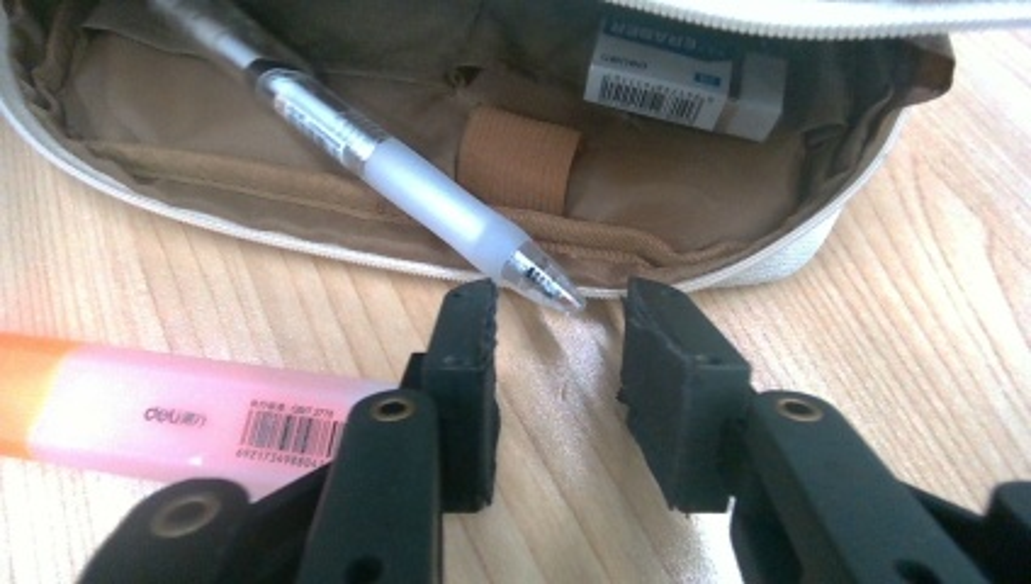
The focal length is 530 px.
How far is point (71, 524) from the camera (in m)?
0.110
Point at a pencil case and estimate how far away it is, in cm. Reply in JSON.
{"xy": [689, 205], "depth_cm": 12.1}
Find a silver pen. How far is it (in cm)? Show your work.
Location: (220, 30)
Opposite edges: (354, 171), (383, 133)
Size in the image = √((383 − 354)² + (171 − 133)²) = 48 px
Real size ≈ 1.1 cm
Distance = focal length × real size / size in the image = 530 × 1.1 / 48 = 12.1 cm
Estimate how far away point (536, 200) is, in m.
0.116
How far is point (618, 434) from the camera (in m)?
0.109
